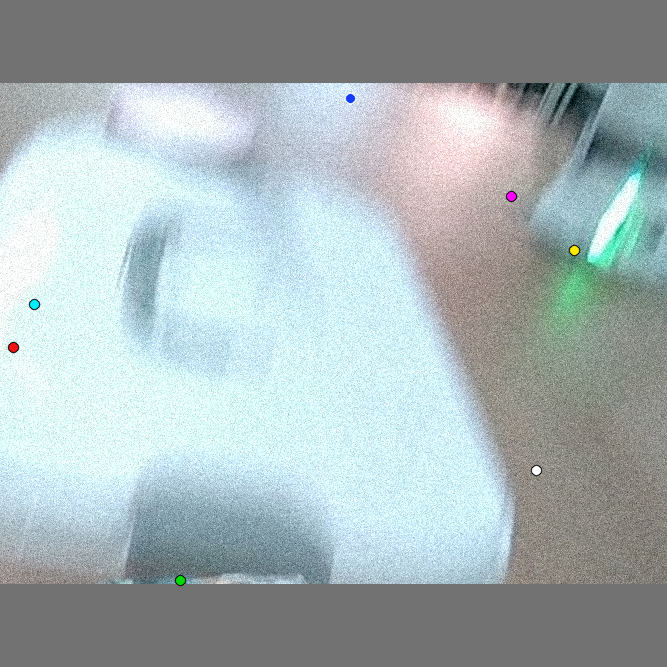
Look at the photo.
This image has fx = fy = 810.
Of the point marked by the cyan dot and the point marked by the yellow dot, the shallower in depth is the point marked by the cyan dot.
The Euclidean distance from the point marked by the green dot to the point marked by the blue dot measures 56.2 in.
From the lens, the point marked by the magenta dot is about 49.8 in away.
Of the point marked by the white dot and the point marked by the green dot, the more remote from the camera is the point marked by the white dot.
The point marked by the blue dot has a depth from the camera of 58.8 in.
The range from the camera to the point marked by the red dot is 11.8 in.
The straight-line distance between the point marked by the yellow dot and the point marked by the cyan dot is 36.2 in.
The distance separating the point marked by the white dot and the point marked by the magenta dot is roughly 27.5 in.
